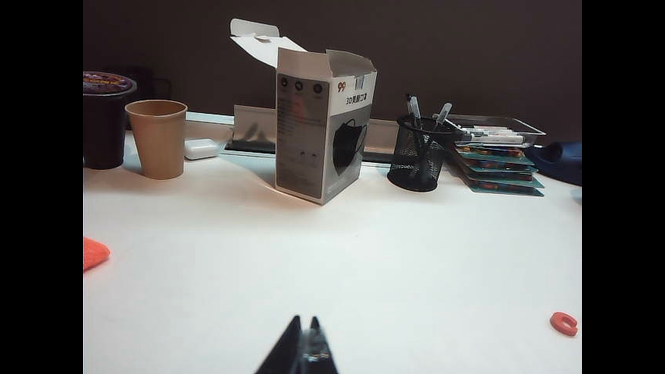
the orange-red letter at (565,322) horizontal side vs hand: Right.
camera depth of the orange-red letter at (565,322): 34.0 cm.
